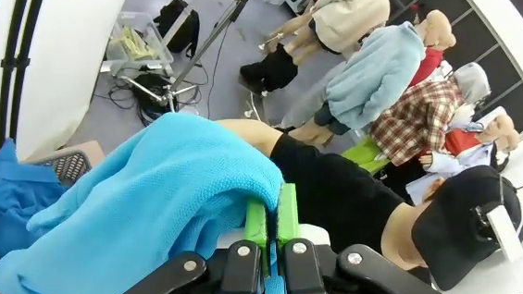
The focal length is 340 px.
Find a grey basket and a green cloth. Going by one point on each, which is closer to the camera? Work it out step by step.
Grey basket: pixel (72, 165), depth ≈ 65.4 cm
Green cloth: pixel (364, 153), depth ≈ 221.4 cm
Depths: 65.4 < 221.4
Closer to the camera: grey basket
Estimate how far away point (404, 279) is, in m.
0.085
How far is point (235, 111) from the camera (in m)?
2.772
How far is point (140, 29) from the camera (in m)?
2.303
